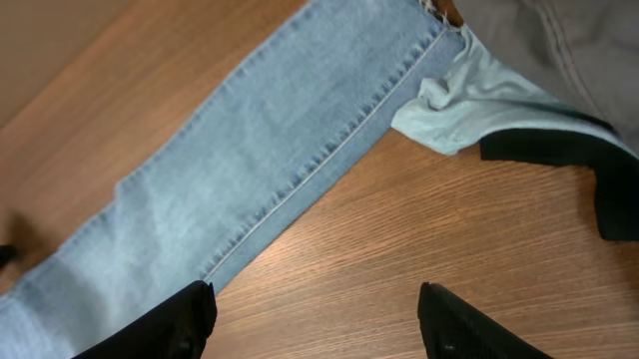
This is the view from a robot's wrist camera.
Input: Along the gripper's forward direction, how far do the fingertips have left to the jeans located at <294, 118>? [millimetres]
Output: Close to 237 mm.
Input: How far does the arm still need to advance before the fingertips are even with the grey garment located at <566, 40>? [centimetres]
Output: Roughly 12 cm.
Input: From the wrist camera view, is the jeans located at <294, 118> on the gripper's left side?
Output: Yes
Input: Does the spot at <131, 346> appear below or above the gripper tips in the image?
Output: In the image, the spot at <131, 346> is below the gripper tips.
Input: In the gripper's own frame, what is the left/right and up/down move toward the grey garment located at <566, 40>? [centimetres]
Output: Go 14 cm right and 7 cm up.
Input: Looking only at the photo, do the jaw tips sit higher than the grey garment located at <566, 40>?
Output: No.
